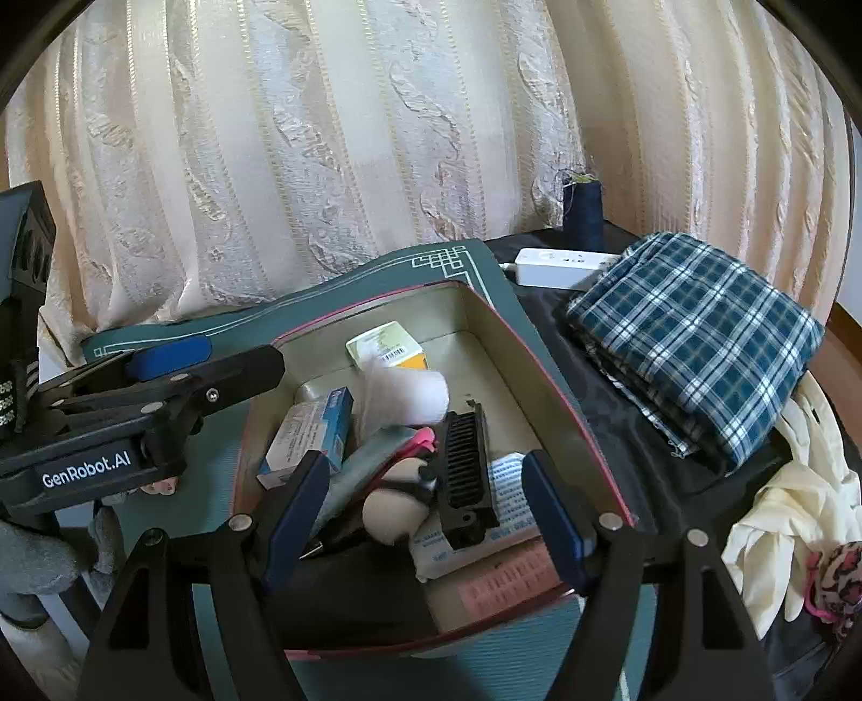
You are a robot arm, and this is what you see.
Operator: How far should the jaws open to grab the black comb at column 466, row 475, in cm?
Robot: about 2.7 cm
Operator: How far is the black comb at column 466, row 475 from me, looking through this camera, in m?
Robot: about 0.159 m
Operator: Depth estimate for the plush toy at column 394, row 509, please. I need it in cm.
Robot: about 14.7 cm
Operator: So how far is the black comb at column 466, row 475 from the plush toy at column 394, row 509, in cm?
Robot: about 4.0 cm
